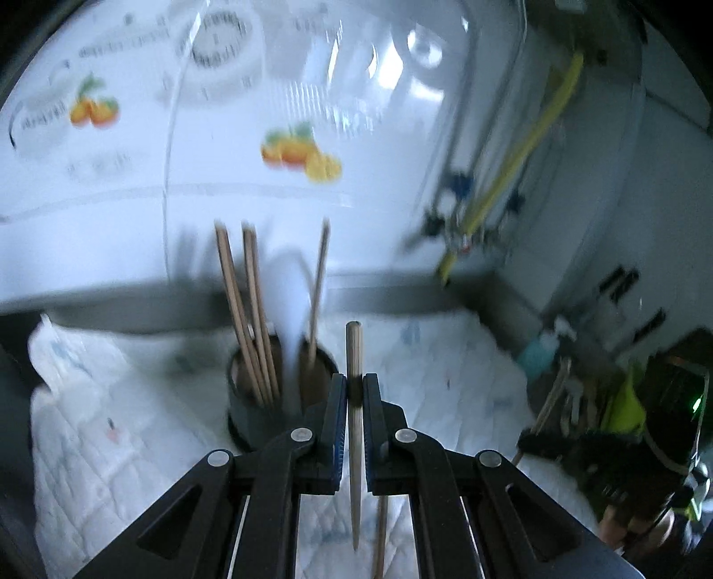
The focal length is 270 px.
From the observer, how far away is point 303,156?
266 millimetres

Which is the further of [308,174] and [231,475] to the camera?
[308,174]

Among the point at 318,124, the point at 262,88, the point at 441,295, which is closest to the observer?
the point at 262,88

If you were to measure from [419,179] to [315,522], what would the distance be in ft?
1.458

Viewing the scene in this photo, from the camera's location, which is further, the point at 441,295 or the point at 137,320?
the point at 441,295

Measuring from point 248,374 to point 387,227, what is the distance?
275 millimetres

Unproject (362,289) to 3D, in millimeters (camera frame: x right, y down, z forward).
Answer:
(9, -29, 405)

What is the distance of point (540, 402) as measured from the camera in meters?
0.468

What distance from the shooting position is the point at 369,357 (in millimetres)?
432

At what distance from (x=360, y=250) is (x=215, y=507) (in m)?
0.373

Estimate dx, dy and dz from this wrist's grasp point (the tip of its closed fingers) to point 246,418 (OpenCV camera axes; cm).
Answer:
(-9.5, 6.0, 8.0)

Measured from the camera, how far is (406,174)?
13.43 inches

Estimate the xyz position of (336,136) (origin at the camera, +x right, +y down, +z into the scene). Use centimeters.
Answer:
(-2.3, -19.5, 26.5)

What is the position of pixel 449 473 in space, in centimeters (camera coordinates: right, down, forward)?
(2.5, 4.5, 6.3)

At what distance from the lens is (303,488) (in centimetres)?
6.9

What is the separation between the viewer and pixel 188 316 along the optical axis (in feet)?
0.946

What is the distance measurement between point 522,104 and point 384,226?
0.367 meters

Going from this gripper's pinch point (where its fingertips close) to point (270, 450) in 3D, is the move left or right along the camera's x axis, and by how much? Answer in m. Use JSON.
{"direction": "left", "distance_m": 0.026}

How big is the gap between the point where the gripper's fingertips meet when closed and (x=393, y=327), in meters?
0.333

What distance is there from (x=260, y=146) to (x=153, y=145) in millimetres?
115

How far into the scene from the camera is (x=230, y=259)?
229mm

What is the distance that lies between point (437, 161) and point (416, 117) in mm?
78

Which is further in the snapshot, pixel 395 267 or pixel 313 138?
pixel 395 267

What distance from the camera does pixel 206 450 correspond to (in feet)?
0.786

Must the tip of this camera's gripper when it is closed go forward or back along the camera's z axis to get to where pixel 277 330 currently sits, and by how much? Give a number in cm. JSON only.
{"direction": "forward", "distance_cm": 13.8}

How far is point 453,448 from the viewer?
13.14 inches

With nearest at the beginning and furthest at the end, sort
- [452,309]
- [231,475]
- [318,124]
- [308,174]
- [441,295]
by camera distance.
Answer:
[231,475]
[318,124]
[308,174]
[441,295]
[452,309]
